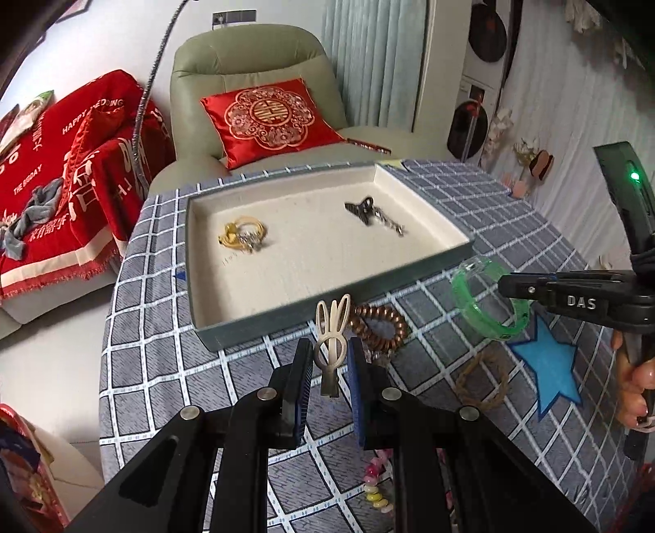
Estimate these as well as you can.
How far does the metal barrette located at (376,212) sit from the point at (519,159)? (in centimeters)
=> 213.9
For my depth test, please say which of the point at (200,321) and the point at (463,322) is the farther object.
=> point at (463,322)
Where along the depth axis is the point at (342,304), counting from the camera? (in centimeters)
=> 14.1
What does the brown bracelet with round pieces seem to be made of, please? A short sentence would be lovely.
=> It seems to be made of round brown beads.
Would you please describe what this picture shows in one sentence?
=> A gripper's two black jaws reach toward a small hair clip on a table with a grey checked cloth, where a shallow tray, bracelets and a blue star also lie, with an armchair and a red-covered seat in the background.
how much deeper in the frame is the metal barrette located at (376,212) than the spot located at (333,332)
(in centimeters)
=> 19.1
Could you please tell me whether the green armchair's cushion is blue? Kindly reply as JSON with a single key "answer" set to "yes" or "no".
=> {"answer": "no"}
